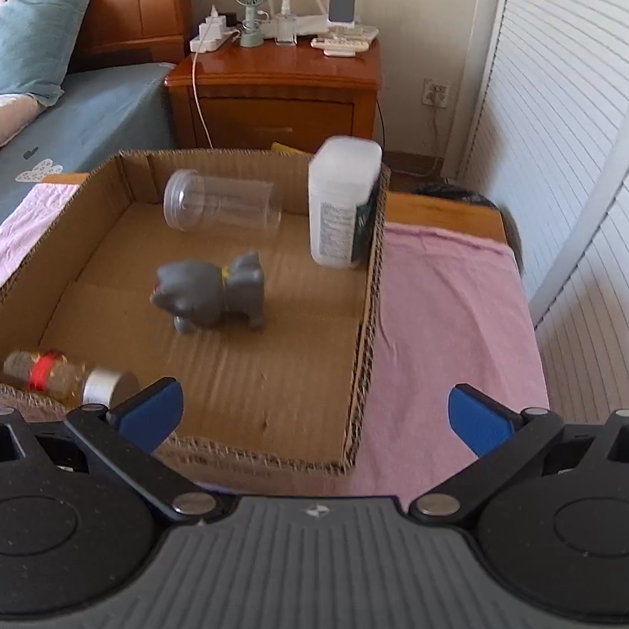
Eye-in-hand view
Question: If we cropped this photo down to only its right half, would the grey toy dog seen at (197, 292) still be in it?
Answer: no

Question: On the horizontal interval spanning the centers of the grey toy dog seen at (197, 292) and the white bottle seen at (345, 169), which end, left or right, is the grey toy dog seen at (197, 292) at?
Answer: left

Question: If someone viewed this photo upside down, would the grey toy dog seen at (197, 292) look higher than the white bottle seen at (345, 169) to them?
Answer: yes

